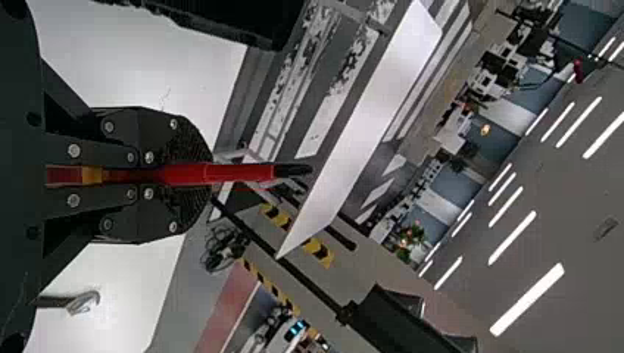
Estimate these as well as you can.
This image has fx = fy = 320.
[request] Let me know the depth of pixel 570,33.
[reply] 9.91 metres
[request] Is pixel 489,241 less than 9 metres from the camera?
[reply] yes
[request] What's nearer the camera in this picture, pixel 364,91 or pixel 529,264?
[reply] pixel 364,91
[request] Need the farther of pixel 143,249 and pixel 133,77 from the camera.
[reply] pixel 143,249
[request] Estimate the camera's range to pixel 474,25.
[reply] 5.45 metres
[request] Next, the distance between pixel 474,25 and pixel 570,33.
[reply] 7.16 metres
